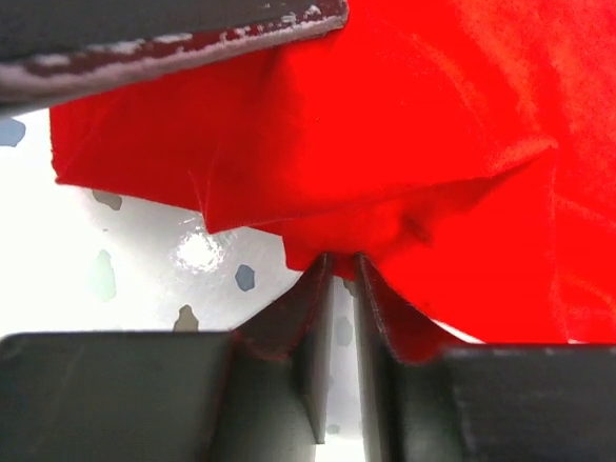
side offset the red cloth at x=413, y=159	1.6 centimetres to the right
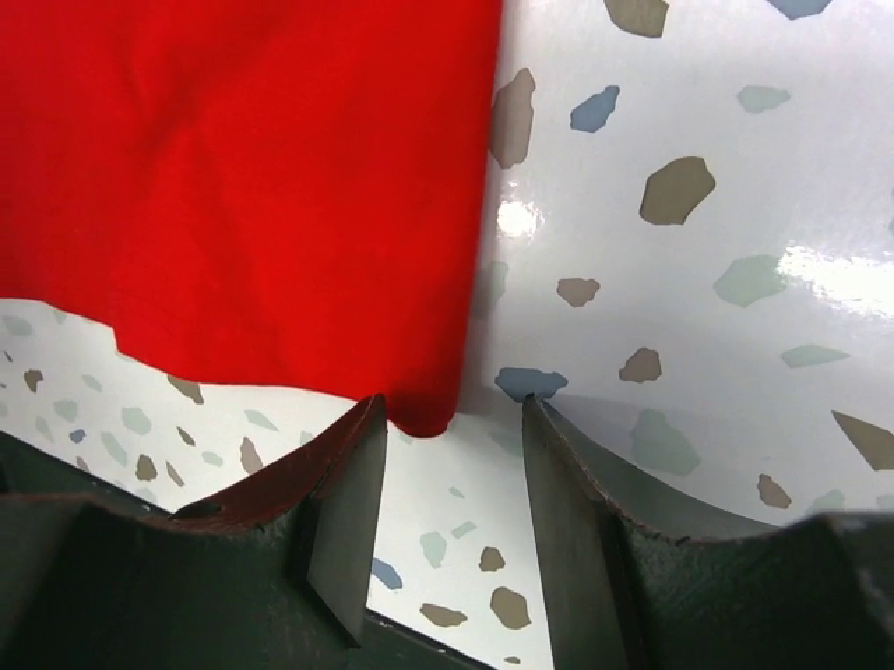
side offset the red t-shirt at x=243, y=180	6.0 centimetres to the left
